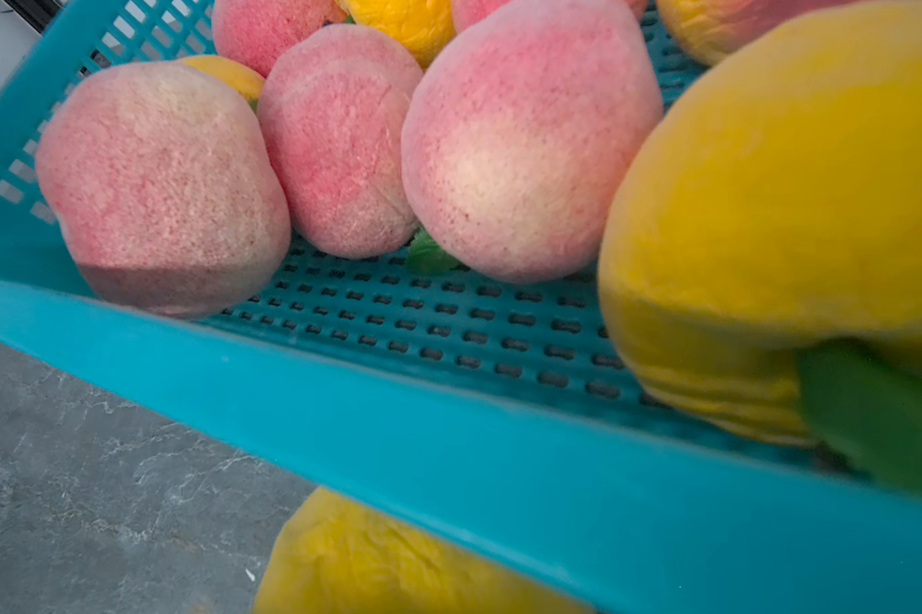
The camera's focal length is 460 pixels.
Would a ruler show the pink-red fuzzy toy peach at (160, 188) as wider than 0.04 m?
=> Yes
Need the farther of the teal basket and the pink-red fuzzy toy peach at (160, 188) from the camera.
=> pink-red fuzzy toy peach
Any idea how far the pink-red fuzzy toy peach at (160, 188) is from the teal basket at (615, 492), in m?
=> 0.138
